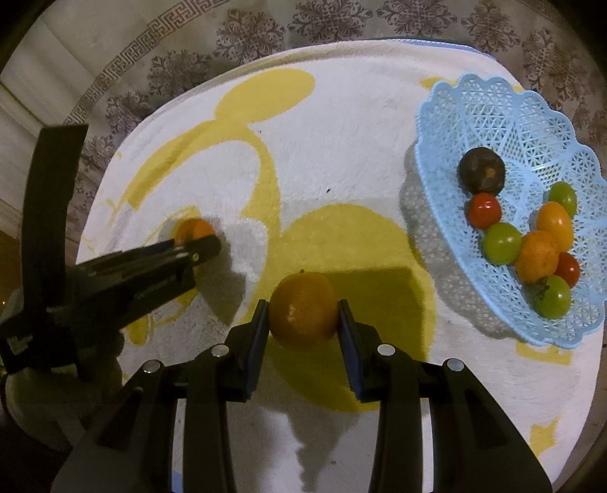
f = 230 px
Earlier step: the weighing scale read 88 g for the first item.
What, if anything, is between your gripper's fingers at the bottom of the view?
A round orange fruit or vegetable is between the fingers.
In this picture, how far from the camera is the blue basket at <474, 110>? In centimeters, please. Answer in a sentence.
I'd estimate 13.3 centimetres.
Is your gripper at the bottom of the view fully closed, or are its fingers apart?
Its fingers are apart.
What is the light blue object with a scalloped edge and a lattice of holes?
It is a plastic basket.
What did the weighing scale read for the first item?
88 g
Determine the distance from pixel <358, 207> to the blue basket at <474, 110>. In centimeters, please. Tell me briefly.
14.5 centimetres
